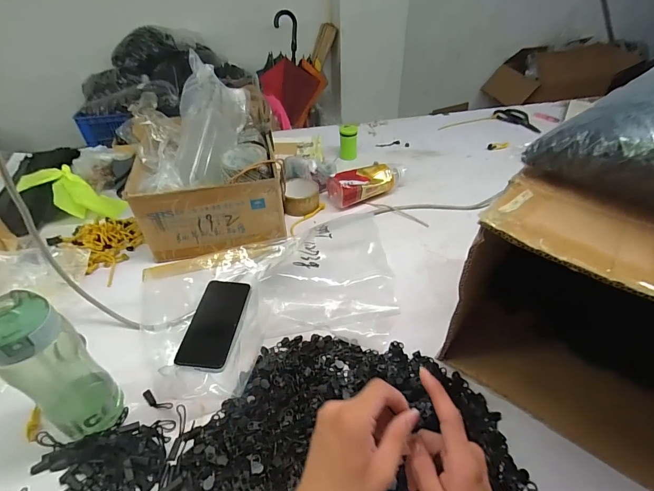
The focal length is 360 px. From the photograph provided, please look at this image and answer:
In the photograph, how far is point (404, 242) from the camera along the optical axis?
716mm

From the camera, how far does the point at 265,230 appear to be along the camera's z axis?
0.68m

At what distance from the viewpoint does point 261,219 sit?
664 mm

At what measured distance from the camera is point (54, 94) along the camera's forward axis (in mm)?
2064

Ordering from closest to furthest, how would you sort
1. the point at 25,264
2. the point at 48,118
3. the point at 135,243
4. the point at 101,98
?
the point at 25,264 → the point at 135,243 → the point at 101,98 → the point at 48,118

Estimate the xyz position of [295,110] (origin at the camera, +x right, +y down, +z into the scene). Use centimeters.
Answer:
(-18.4, -78.2, 205.4)

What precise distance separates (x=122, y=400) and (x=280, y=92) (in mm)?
1841

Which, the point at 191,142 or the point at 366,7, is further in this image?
the point at 366,7

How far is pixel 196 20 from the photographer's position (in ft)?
7.83

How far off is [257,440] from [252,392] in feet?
0.20

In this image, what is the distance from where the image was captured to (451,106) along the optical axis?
8.610ft

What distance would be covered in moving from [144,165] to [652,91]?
2.456 feet

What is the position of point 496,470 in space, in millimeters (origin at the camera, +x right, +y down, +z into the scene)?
(187, 248, 392)

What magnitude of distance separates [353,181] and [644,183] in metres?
0.50

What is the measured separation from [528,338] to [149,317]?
1.953ft

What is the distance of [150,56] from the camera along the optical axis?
6.265 feet

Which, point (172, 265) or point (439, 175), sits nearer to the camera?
point (172, 265)

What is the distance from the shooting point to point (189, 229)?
642 millimetres

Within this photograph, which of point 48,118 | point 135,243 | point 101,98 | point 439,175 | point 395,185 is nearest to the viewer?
point 135,243

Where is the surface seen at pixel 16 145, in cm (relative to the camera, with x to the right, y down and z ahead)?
(-176.4, -56.7, 201.7)

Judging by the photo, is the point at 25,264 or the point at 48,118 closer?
the point at 25,264

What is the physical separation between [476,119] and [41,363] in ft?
3.95

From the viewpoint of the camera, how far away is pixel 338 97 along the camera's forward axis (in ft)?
7.57
